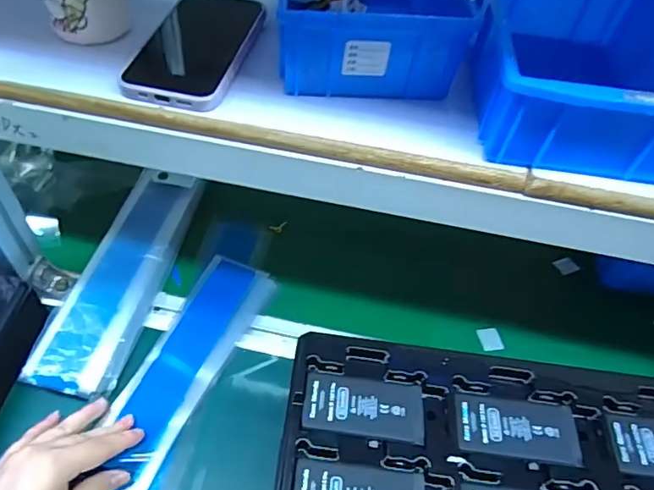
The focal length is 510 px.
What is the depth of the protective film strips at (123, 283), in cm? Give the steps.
Edges: (178, 175), (60, 393)
Real size ≈ 25.5 cm
Size in pixels = sqrt((178 - 60)^2 + (393 - 175)^2) = 248 px
Distance from the camera = focal length * real size / size in pixels = 510 * 25.5 / 248 = 52.4 cm
